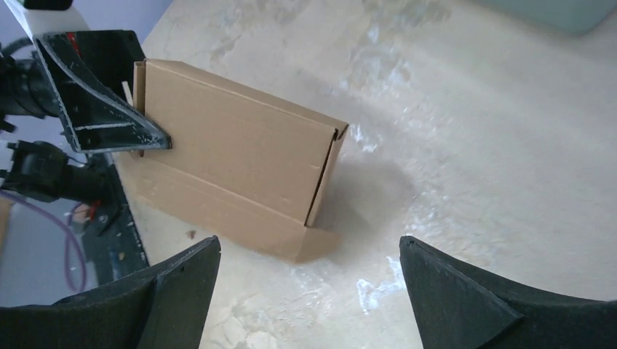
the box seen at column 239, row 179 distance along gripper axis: 11 centimeters
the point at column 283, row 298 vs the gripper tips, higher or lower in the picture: lower
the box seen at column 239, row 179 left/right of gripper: left
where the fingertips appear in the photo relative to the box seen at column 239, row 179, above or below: below
